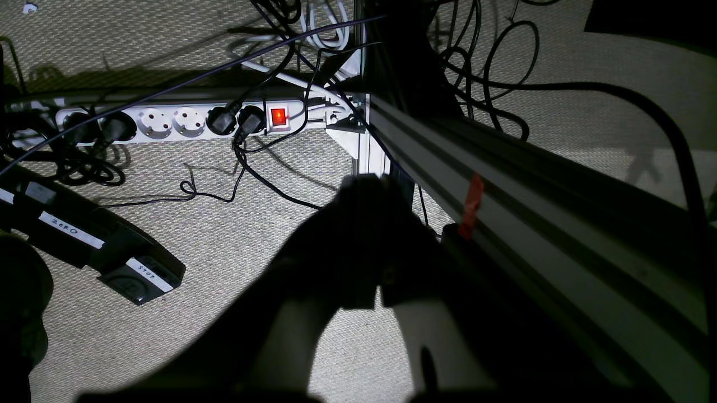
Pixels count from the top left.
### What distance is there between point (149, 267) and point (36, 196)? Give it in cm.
around 17.1 cm

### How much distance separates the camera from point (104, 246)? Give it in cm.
around 45.5 cm

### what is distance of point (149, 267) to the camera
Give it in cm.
around 48.0 cm

